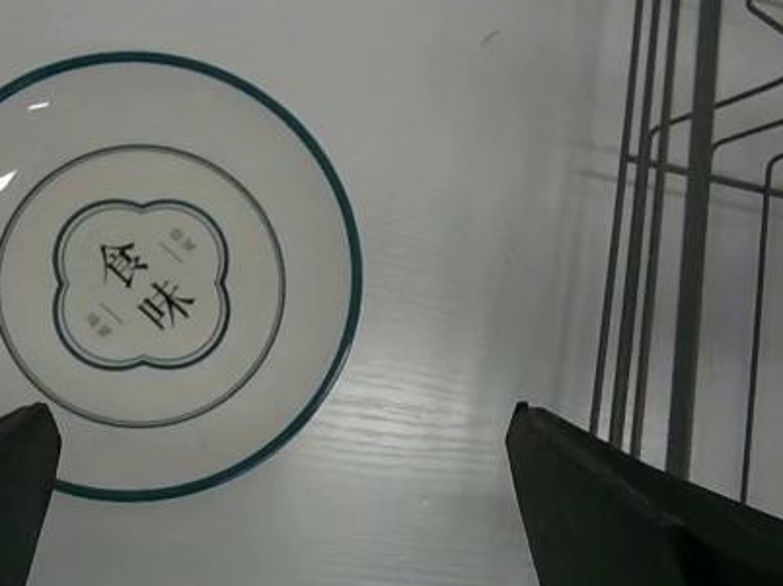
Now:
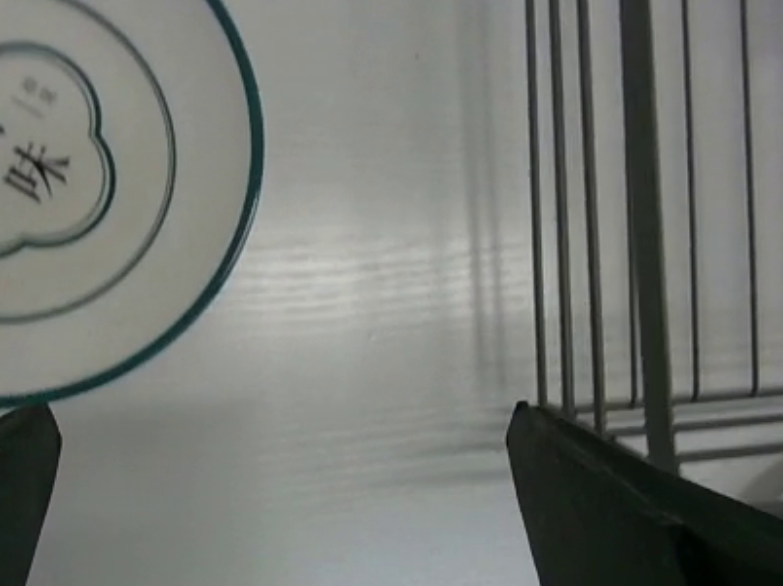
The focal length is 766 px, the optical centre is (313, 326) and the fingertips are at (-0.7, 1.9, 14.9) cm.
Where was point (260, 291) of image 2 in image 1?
[332, 440]
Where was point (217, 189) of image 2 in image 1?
[313, 341]
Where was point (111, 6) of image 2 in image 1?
[253, 180]
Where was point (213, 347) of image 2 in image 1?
[284, 483]
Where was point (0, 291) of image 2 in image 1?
[116, 398]
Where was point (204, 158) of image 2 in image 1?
[306, 314]
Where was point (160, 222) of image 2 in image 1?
[259, 364]
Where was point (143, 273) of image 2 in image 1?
[236, 404]
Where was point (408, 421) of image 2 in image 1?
out of view
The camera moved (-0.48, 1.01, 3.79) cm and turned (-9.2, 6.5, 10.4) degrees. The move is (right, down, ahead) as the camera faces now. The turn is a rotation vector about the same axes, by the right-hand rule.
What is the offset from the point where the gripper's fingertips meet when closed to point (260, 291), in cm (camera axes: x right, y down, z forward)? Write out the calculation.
Match in image 1: (332, 440)
Lens distortion: small
Without the rotation = (332, 440) rotated by (9.2, -6.5, -10.4) degrees = (255, 319)
Disparity in y = 319 − 291 = 28 px
Pixels from centre = 319 − 326 = -7 px
Depth = (focal length × move down − pixels from centre × move ahead) ÷ disparity = (766 × 1.01 − (-7) × 3.79) ÷ 28 = (773.66 − (-26.53)) ÷ 28 = 800.19 ÷ 28 = 28.6 cm
Right of the camera = (x − centre x) × depth ÷ focal length = (260 − 313) × 28.6 ÷ 766 = -2.0 cm
Down from the camera = (y − centre y) × depth ÷ focal length = (291 − 326) × 28.6 ÷ 766 = -1.3 cm
From the fingertips = (right, down, depth) − fingertips = (-2.0, -1.3, 28.6) − (-0.7, 1.9, 14.9) = (-1.3, -3.2, 13.7) cm
Would closing now pinch that exact spot? no
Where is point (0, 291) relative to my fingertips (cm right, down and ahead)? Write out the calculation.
Match in image 1: (116, 398)
Lens distortion: small
Without the rotation = (116, 398) rotated by (9.2, -6.5, -10.4) degrees = (28, 319)
Disparity in x = 28 − 0 = 28 px
Pixels from centre = 28 − 313 = -285 px
Depth = (focal length × move right − pixels from centre × move ahead) ÷ disparity = (766 × (-0.48) − (-285) × 3.79) ÷ 28 = (-367.68 − (-1080.15)) ÷ 28 = 712.47 ÷ 28 = 25.4 cm
Right of the camera = (x − centre x) × depth ÷ focal length = (0 − 313) × 25.4 ÷ 766 = -10.4 cm
Down from the camera = (y − centre y) × depth ÷ focal length = (291 − 326) × 25.4 ÷ 766 = -1.2 cm
From the fingertips = (right, down, depth) − fingertips = (-10.4, -1.2, 25.4) − (-0.7, 1.9, 14.9) = (-9.7, -3.1, 10.5) cm
Would closing now pinch that exact spot? no
